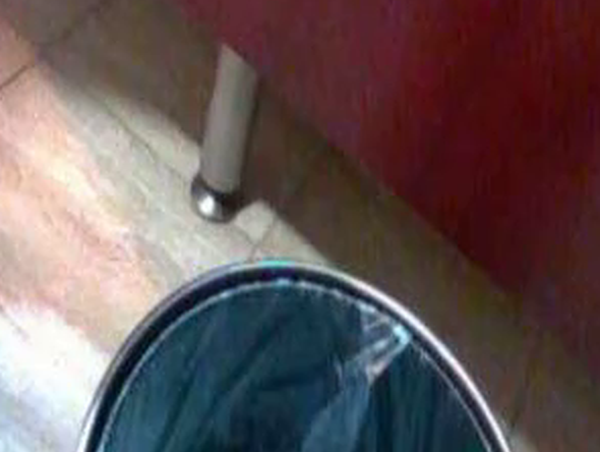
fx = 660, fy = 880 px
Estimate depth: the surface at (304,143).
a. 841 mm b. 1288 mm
a
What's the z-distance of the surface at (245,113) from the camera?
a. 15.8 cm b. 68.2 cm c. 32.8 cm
b
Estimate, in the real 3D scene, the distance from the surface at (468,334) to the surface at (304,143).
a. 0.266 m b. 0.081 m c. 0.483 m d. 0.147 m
a
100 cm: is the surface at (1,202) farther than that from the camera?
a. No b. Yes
a
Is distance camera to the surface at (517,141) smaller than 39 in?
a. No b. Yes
b
